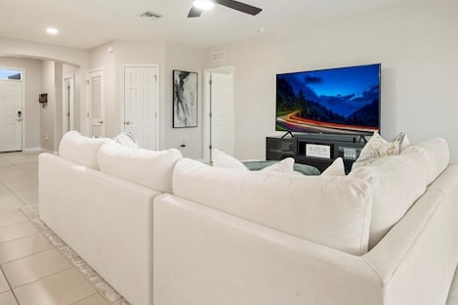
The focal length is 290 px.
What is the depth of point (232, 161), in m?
1.621
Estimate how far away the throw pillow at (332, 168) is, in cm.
155.2
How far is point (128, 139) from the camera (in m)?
2.605
